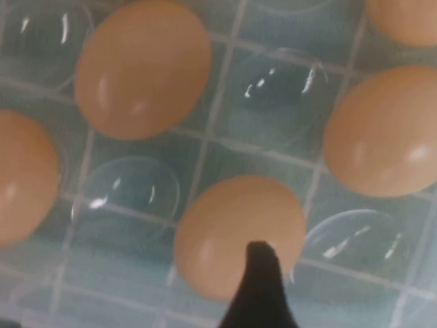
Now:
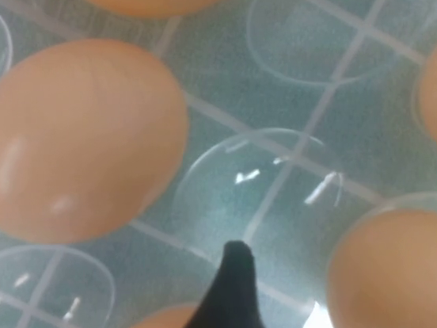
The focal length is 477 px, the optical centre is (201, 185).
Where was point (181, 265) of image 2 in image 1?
[280, 174]
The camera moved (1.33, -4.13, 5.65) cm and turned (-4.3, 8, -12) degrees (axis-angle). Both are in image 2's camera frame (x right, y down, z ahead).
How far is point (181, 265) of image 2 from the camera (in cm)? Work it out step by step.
Same point in image 1: (280, 174)
Lens distortion: small
Corrected for the turn = (280, 174) rotated by (4.3, -8, 12) degrees = (218, 148)
Disparity in y = 148 - 265 = -117 px
Pixels from centre = 148 - 185 = -37 px
Depth = (focal length * move down - pixels from centre * move ahead) / disparity = (477 * (-4.13) - (-37) * 5.65) / (-117) = (-1970.01 - (-209.05)) / (-117) = -1760.96 / (-117) = 15.1 cm
